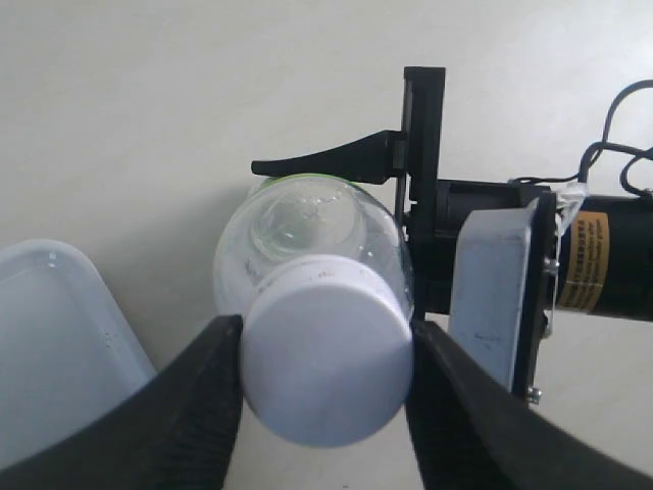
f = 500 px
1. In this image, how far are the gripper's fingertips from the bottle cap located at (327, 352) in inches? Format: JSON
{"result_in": 0.8}
